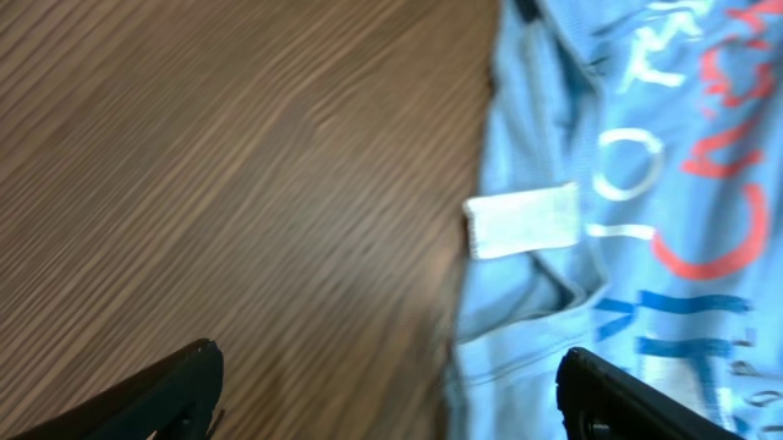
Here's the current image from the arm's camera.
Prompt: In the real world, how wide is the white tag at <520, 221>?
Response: 2.5 cm

